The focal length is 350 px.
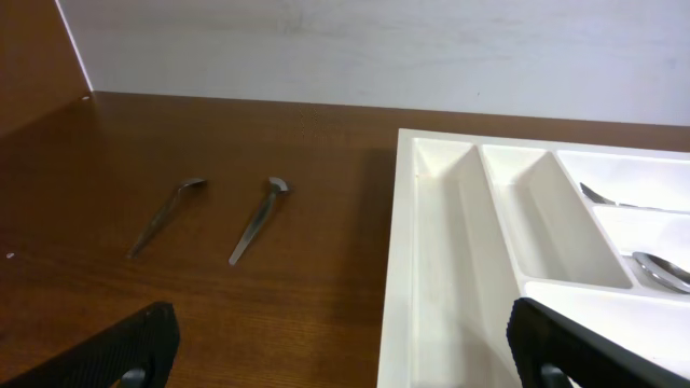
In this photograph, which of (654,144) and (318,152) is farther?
(654,144)

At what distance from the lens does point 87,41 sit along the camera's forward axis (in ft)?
1.976

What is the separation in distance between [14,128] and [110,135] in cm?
15.7

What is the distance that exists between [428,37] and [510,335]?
1.728 feet

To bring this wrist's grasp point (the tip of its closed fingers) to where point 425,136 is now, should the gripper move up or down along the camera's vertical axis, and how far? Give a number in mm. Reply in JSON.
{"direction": "up", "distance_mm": 103}

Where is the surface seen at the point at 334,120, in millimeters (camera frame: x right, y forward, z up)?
(-19, 562, 120)

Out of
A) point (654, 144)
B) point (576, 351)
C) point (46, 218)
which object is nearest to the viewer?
point (576, 351)

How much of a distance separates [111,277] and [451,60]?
0.529 m

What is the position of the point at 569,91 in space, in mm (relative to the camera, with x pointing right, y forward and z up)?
(358, 556, 167)

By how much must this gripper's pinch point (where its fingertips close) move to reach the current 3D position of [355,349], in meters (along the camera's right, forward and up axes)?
(0.007, 0.159, -0.079)

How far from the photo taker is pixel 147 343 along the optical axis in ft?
0.266

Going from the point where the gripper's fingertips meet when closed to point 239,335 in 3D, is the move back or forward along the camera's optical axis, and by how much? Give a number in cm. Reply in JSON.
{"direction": "forward", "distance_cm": 16.5}

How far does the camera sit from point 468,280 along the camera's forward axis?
0.310 meters

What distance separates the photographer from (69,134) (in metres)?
0.518

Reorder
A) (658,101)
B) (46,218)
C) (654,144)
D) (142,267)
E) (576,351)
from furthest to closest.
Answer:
(658,101) → (654,144) → (46,218) → (142,267) → (576,351)

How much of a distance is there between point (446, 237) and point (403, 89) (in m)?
0.320

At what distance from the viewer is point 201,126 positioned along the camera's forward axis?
0.538 metres

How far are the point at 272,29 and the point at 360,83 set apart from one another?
164 mm

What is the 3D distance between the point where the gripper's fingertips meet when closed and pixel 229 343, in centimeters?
19.7

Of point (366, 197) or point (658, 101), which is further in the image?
point (658, 101)

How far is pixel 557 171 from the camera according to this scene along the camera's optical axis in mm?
365

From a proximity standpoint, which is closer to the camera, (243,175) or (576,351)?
(576,351)

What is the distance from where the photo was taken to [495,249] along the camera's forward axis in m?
0.287

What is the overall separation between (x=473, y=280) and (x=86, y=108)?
666 mm

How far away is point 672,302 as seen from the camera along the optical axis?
228mm

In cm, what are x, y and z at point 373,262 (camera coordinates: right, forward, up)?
(2.5, 32.3, -6.2)

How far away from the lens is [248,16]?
546 mm
